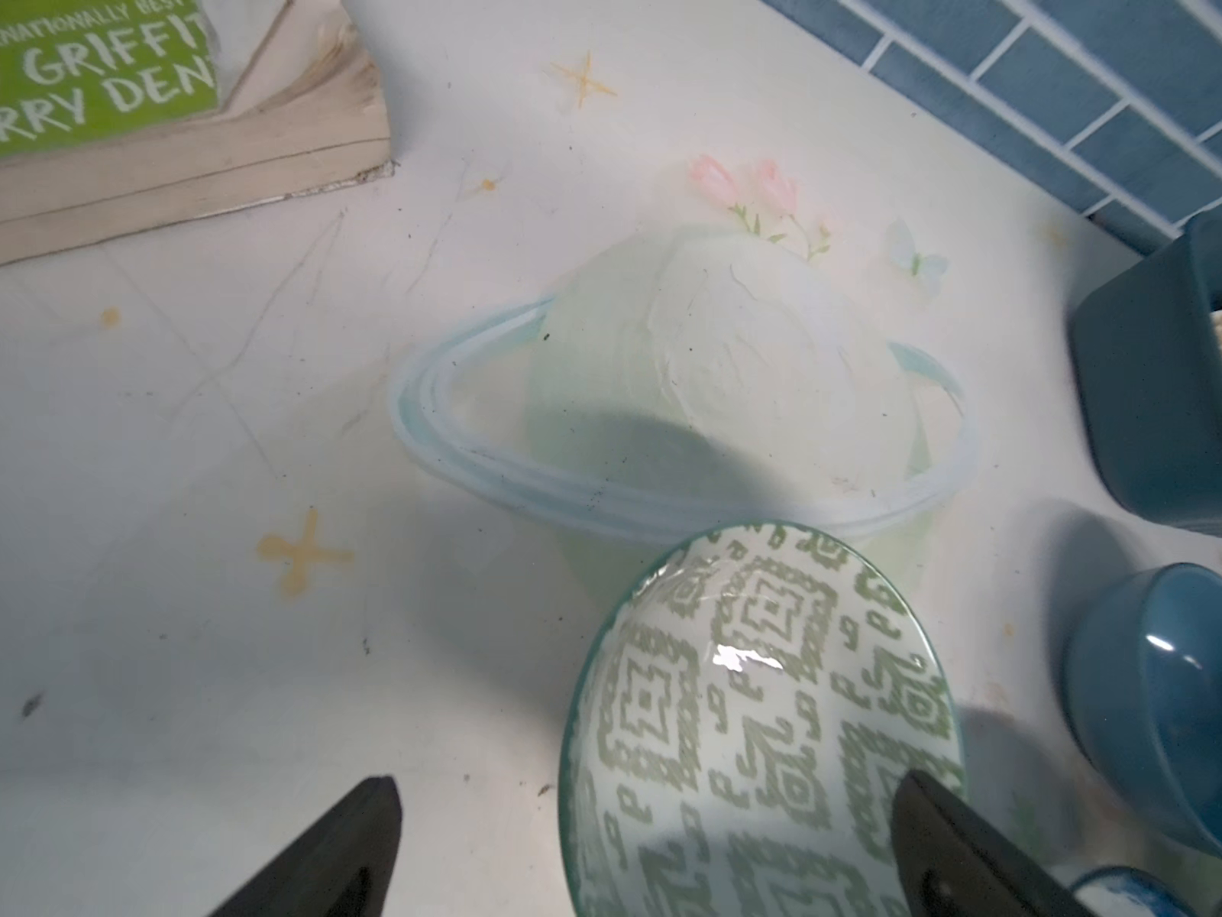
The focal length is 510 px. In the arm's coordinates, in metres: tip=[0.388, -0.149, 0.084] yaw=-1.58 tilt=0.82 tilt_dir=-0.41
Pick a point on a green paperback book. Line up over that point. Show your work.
Green paperback book: at (46, 74)
Where the gripper would land: (551, 724)
Gap right in the picture ≈ -0.137 m
Gap up in the picture ≈ 0.150 m
Picture right, in the arm's axes = (cos(yaw), sin(yaw)) = (cos(-1.58), sin(-1.58)) = (-0.009, -1.000)
Picture up, in the arm's axes = (-sin(yaw), cos(yaw)) = (1.000, -0.009)
Move = gap right × picture right + gap up × picture up = -0.137 × (-0.009, -1.000) + 0.150 × (1.000, -0.009) = (0.151, 0.136) m
New position = tip + move = (0.388, -0.149) + (0.151, 0.136) = (0.539, -0.013) m
Distance to move = √(0.151² + 0.136²) = 0.203 m
Already lined up (within 0.02 m)? 0.203 ≥ 0.02, so no
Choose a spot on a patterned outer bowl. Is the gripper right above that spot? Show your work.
Patterned outer bowl: at (759, 711)
Where the gripper would land: (551, 724)
Gap right in the picture ≈ 0.066 m
Gap up in the picture ≈ 0.003 m
Picture right, in the arm's axes = (cos(yaw), sin(yaw)) = (cos(-1.58), sin(-1.58)) = (-0.009, -1.000)
Picture up, in the arm's axes = (-sin(yaw), cos(yaw)) = (1.000, -0.009)
Move = gap right × picture right + gap up × picture up = 0.066 × (-0.009, -1.000) + 0.003 × (1.000, -0.009) = (0.002, -0.066) m
New position = tip + move = (0.388, -0.149) + (0.002, -0.066) = (0.390, -0.215) m
Distance to move = √(0.002² + (-0.066)²) = 0.066 m
Lined up (within 0.02 m)? 0.066 ≥ 0.02, so no
